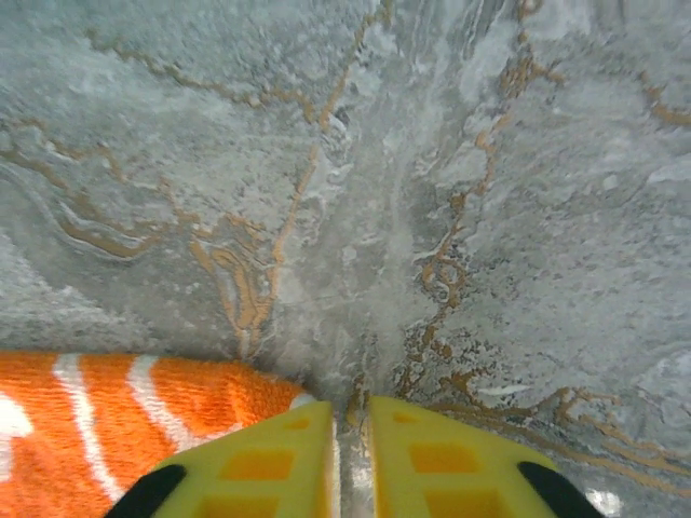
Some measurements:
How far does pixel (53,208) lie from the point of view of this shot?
12.2 cm
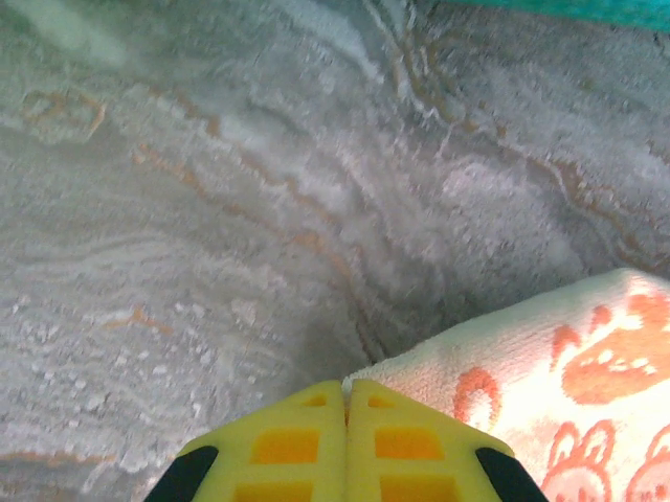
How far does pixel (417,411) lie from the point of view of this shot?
7.5 cm
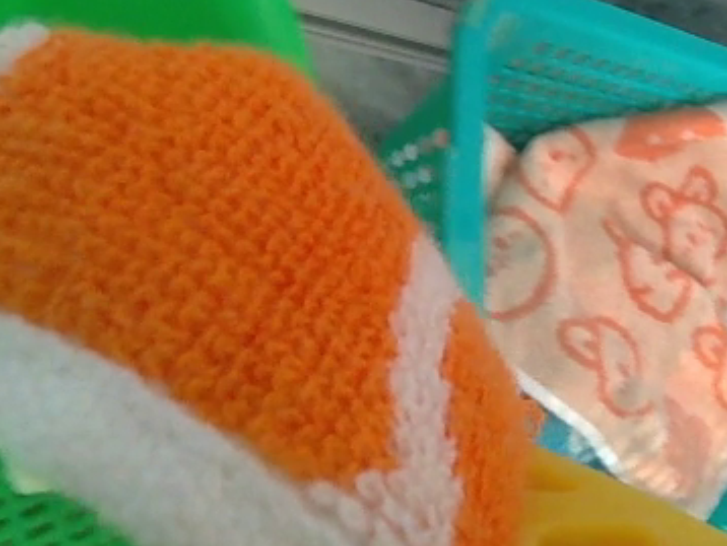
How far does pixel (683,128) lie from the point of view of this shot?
33.6 cm
